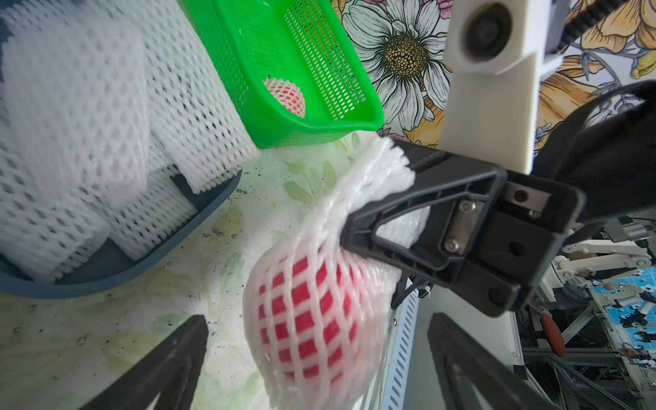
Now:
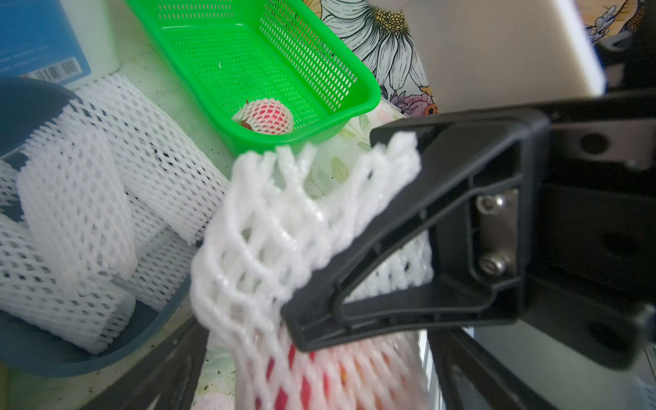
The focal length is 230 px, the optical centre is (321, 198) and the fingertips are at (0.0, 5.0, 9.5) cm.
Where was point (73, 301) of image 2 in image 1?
[39, 212]
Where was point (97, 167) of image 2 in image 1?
[131, 70]
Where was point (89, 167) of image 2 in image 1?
[122, 66]
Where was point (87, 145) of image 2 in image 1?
[124, 41]
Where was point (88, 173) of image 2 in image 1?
[119, 71]
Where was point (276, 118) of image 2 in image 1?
[295, 102]
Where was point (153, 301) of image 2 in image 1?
[128, 243]
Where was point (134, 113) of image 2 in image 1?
[168, 36]
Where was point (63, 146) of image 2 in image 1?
[92, 28]
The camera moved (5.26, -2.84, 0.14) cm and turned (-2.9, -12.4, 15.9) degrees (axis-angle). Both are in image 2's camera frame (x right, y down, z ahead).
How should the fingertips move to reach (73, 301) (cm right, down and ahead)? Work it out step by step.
Match in image 1: (39, 212)
Lens distortion: small
With the camera's turn undone = (39, 212) rotated by (2.9, 12.4, -15.9) degrees = (149, 254)
Disparity in x = 149 - 73 = 76 px
Pixels from centre = 149 - 321 = -172 px
Depth = (focal length * move right - pixels from centre * move ahead) / disparity = (230 * 5.26 - (-172) * 0.14) / 76 = (1209.8 - (-24.08)) / 76 = 1233.88 / 76 = 16.2 cm
Right of the camera ~ -17.5 cm
Down from the camera ~ 6.9 cm
From the fingertips = (right, down, depth) - fingertips = (-17.5, 6.9, 16.2) - (0.0, 5.0, 9.5) = (-17.5, 1.9, 6.7) cm
Between the fingers? no
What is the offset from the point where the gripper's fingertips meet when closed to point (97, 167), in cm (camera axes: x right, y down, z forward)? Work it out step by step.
Match in image 1: (131, 70)
Lens distortion: small
With the camera's turn undone = (131, 70) rotated by (2.9, 12.4, -15.9) degrees = (175, 119)
Disparity in x = 175 - 97 = 78 px
Pixels from centre = 175 - 321 = -146 px
Depth = (focal length * move right - pixels from centre * move ahead) / disparity = (230 * 5.26 - (-146) * 0.14) / 78 = (1209.8 - (-20.44)) / 78 = 1230.24 / 78 = 15.8 cm
Right of the camera ~ -15.3 cm
Down from the camera ~ -2.0 cm
From the fingertips = (right, down, depth) - fingertips = (-15.3, -2.0, 15.8) - (0.0, 5.0, 9.5) = (-15.3, -7.0, 6.3) cm
Between the fingers? no
